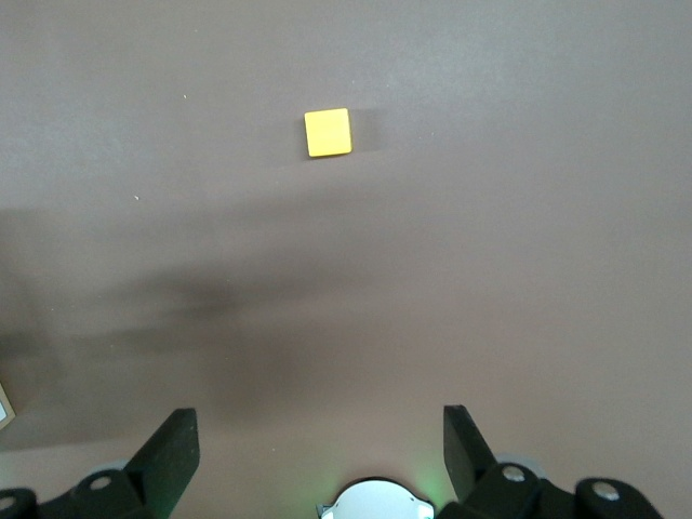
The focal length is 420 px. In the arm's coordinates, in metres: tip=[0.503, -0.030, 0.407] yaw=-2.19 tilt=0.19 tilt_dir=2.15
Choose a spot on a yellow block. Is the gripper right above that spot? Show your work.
Yellow block: at (329, 132)
Where the gripper would land: (358, 217)
Gap right in the picture: about -0.032 m
Gap up in the picture: about 0.109 m
Picture right, in the arm's axes = (cos(yaw), sin(yaw)) = (cos(-2.19), sin(-2.19)) = (-0.580, -0.814)
Picture up, in the arm's axes = (-sin(yaw), cos(yaw)) = (0.814, -0.580)
Move = gap right * picture right + gap up * picture up = -0.032 * (-0.580, -0.814) + 0.109 * (0.814, -0.580) = (0.107, -0.037) m
Goal = tip + move = (0.503, -0.030) + (0.107, -0.037) = (0.610, -0.067) m
Distance to move = sqrt(0.107^2 + (-0.037)^2) = 0.113 m
Lined up (within 0.02 m)? 0.113 >= 0.02, so no
